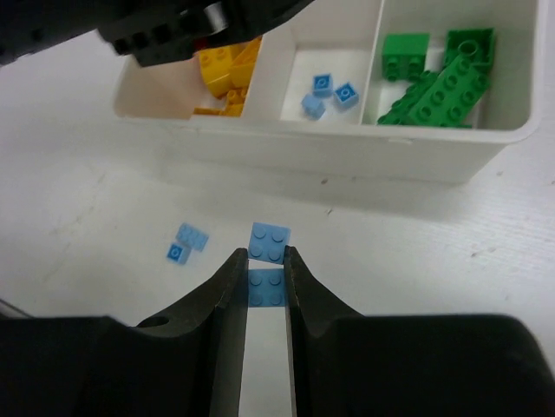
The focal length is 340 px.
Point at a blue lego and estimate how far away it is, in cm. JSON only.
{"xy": [269, 242], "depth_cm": 14.6}
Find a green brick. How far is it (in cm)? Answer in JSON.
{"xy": [405, 49], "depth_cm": 25.3}
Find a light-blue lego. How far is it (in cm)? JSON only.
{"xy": [189, 236], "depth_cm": 31.6}
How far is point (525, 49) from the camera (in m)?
0.183
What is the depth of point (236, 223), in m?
0.306
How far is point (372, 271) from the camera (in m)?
0.258
